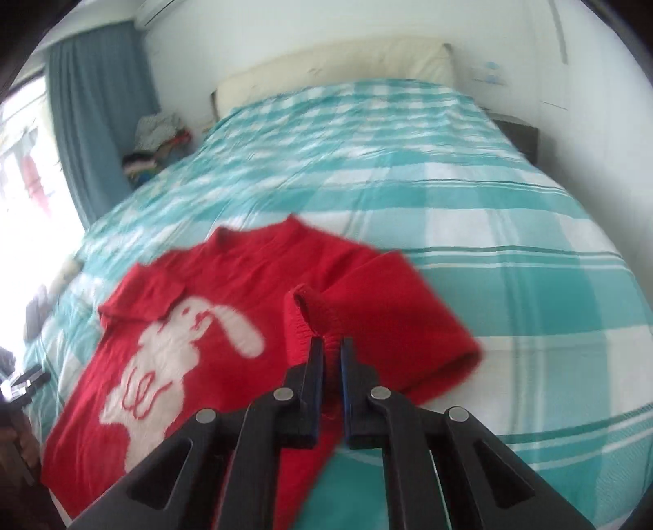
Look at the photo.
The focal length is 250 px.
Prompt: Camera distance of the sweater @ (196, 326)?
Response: Approx. 23.5 cm

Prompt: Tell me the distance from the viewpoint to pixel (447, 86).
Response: Approx. 96.4 cm

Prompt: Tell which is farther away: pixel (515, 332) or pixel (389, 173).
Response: Pixel (389, 173)

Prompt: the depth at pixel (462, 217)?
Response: Approx. 25.4 cm

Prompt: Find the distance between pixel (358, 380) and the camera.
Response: Approx. 8.2 cm

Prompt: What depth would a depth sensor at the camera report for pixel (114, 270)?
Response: Approx. 40.2 cm

